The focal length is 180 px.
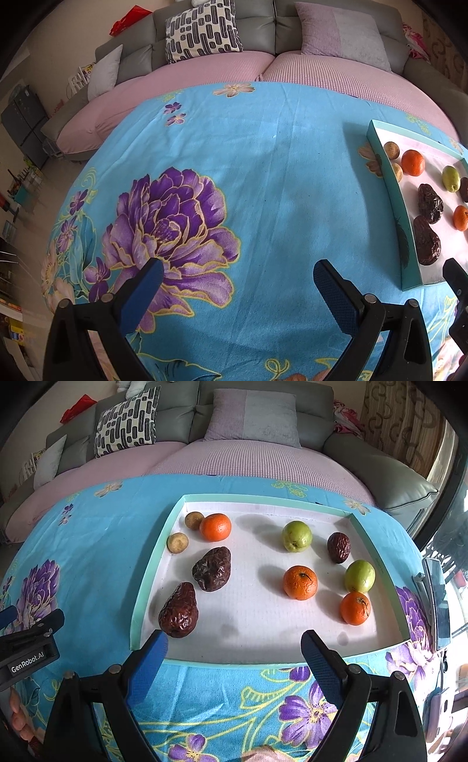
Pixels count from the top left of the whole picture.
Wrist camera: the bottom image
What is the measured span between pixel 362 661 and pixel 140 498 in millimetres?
434

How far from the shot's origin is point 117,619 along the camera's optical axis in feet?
0.522

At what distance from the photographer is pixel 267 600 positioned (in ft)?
0.588

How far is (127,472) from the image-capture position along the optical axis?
428mm

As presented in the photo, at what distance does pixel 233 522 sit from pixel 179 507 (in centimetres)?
8.2

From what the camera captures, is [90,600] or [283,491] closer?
[90,600]

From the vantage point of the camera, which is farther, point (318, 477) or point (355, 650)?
point (318, 477)

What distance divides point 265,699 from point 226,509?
254 millimetres

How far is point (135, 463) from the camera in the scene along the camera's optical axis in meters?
0.460

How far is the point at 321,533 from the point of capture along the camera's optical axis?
0.815ft

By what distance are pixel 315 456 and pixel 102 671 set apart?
0.804 m

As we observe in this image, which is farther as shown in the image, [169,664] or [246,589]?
[246,589]

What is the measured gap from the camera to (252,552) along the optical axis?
216mm

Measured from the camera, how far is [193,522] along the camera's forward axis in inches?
8.68

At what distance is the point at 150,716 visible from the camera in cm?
11.0

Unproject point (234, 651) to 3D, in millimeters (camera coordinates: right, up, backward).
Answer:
(1, -60, -150)

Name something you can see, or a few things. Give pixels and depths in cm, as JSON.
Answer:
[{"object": "oranges", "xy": [300, 582], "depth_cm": 16.2}, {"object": "wrinkled dark date", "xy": [178, 611], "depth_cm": 13.6}]

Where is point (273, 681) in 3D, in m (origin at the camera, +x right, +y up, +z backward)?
(0.034, -0.086, -0.136)
